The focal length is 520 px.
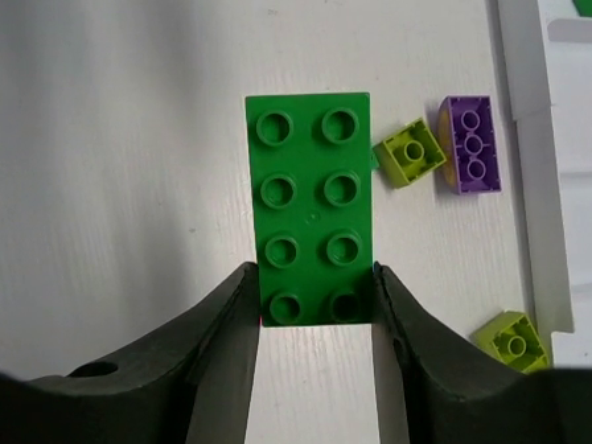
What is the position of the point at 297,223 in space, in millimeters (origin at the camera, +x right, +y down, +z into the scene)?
(1, 1, 135)

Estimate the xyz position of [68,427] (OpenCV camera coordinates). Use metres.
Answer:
(-0.021, 0.019, 0.049)

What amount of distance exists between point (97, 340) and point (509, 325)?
24.5 centimetres

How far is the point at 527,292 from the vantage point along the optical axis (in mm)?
348

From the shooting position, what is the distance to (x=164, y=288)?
0.298 m

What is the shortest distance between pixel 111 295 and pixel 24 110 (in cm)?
11.1

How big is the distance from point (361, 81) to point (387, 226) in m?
0.096

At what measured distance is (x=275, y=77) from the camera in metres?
0.321

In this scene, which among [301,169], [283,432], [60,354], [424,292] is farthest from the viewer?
[424,292]

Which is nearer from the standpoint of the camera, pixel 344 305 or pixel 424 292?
pixel 344 305

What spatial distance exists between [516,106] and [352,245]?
26.8 cm

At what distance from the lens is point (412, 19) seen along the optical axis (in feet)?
1.133

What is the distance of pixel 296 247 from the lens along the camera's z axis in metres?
0.134

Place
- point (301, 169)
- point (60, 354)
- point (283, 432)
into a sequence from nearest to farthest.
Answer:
1. point (301, 169)
2. point (60, 354)
3. point (283, 432)

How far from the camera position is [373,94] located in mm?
335

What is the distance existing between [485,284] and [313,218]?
0.245 m

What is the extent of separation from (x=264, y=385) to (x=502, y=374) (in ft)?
0.817

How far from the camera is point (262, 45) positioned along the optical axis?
321 mm

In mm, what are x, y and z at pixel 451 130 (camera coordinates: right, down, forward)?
(98, -58, 320)

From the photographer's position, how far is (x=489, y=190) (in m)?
0.321

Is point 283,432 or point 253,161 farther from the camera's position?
point 283,432

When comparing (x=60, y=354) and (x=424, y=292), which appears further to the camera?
(x=424, y=292)

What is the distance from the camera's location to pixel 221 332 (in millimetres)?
98
